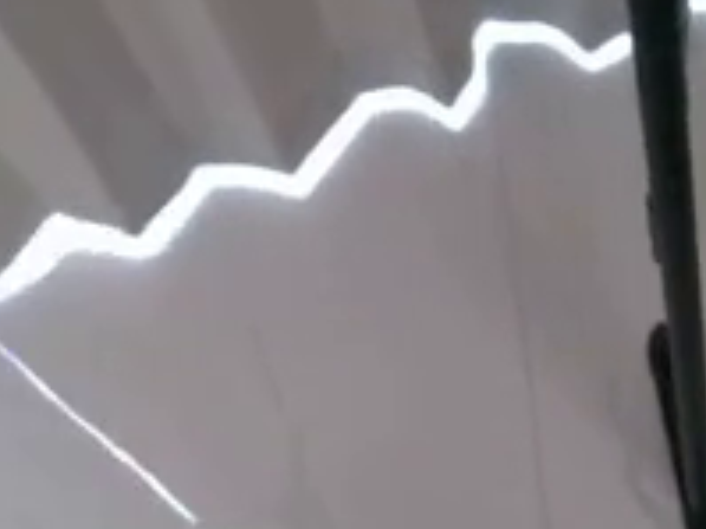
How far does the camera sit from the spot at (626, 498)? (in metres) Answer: 1.13m
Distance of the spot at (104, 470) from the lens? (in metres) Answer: 1.28m
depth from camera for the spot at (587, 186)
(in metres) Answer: 1.33m
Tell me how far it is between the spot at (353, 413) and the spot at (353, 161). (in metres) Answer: 0.33m
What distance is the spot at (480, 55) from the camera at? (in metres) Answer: 1.47m
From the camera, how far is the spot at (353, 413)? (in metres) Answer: 1.25m
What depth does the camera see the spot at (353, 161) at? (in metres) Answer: 1.42m
